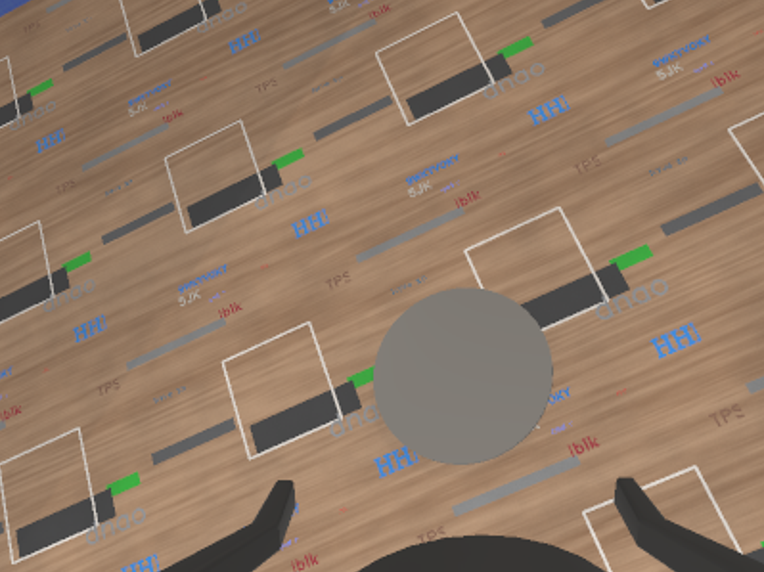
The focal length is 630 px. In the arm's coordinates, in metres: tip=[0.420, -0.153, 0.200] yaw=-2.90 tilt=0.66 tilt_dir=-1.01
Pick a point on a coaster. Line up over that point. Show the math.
Coaster: pixel (462, 375)
Spot straight below the gripper: (509, 515)
Error right in the picture ≈ -0.023 m
Error up in the picture ≈ 0.078 m
Picture right, in the arm's axes = (cos(yaw), sin(yaw)) = (cos(-2.90), sin(-2.90)) = (-0.971, -0.239)
Picture up, in the arm's axes = (-sin(yaw), cos(yaw)) = (0.239, -0.971)
Move = error right × picture right + error up × picture up = -0.023 × (-0.971, -0.239) + 0.078 × (0.239, -0.971) = (0.041, -0.070) m
Target = tip + move = (0.420, -0.153) + (0.041, -0.070) = (0.461, -0.223) m
Length of the move = √(0.041² + (-0.070)²) = 0.081 m
Already lined up (within 0.02 m)? 0.081 ≥ 0.02, so no
